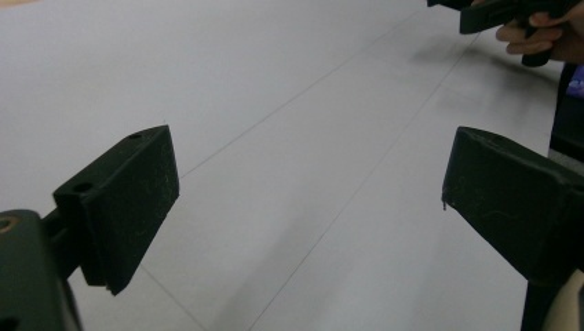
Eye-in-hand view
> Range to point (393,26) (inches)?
16.3
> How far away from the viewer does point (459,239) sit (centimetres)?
19.0
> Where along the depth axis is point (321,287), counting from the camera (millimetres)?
156
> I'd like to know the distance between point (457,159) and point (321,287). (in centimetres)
10.1
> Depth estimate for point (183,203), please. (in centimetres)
17.8
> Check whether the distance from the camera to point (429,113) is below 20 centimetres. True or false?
false
